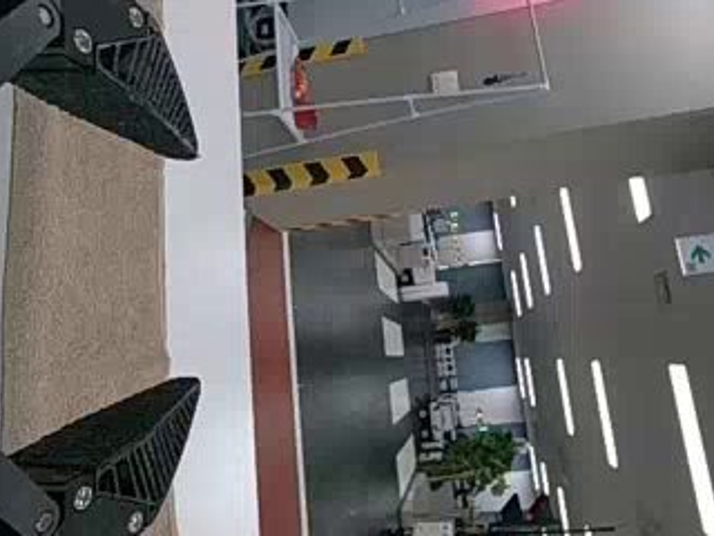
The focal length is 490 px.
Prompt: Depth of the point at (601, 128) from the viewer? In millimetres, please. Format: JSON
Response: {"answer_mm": 2085}

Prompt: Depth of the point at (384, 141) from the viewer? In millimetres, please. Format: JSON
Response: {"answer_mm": 2287}

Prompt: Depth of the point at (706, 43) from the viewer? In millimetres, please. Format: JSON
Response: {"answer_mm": 2020}

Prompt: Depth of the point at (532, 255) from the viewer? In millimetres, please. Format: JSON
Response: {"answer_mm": 8937}

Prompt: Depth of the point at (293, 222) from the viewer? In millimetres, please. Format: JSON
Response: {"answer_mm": 2984}

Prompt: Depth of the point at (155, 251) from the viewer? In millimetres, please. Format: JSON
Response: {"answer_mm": 466}

